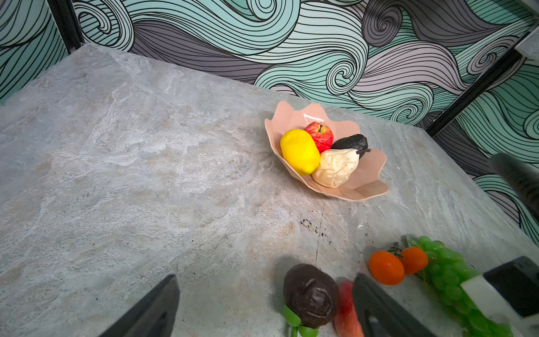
Query: To get the peach-pink fruit bowl at pixel (x=363, y=186) out of the picture by the shortest sideways route, do I slide it left or right?
Result: right
Query: Suppose the picture is shown in a mirror. Does the dark avocado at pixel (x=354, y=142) then appear on the right?
Result: no
